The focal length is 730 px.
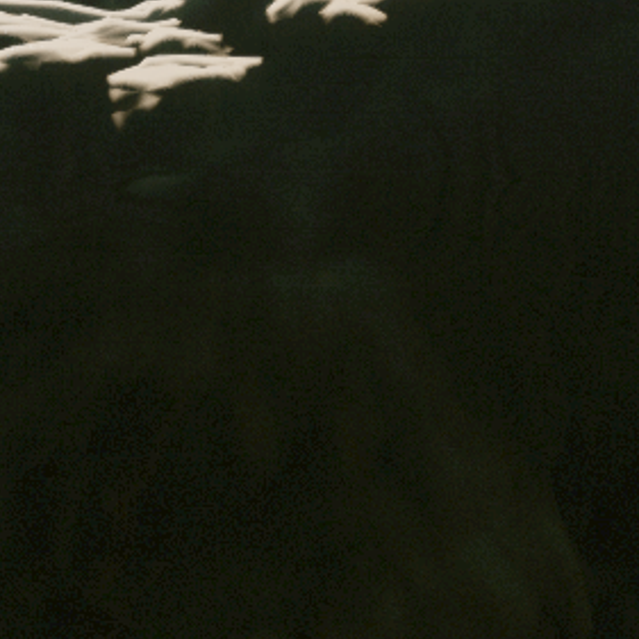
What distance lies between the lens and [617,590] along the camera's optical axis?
12.9m

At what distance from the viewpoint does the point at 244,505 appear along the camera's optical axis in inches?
413

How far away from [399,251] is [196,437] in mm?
5722

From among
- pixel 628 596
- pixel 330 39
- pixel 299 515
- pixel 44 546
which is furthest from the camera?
pixel 628 596

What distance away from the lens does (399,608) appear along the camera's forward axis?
1008 cm

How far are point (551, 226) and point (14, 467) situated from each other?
32.2 ft

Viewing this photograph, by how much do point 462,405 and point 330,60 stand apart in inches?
250

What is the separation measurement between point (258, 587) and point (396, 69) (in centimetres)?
871

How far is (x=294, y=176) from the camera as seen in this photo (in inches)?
514

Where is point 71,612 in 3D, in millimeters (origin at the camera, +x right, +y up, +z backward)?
(-3020, -3472, -9706)

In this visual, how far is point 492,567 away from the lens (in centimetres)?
1063

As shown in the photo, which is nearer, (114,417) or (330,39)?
(114,417)

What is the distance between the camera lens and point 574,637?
36.3 feet

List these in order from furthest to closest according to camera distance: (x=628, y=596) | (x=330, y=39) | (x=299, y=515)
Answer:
(x=628, y=596), (x=330, y=39), (x=299, y=515)

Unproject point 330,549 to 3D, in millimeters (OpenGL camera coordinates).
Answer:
(170, -2997, -10515)

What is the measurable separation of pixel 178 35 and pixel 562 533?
1040cm

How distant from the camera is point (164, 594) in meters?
9.88

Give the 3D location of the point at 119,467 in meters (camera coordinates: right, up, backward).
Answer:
(-2.59, -1.82, -9.97)

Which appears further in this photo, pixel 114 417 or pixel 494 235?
pixel 494 235

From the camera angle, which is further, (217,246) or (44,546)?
(217,246)

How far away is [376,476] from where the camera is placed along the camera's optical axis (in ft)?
36.8

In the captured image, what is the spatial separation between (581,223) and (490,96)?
2.96 metres

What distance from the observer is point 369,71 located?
488 inches
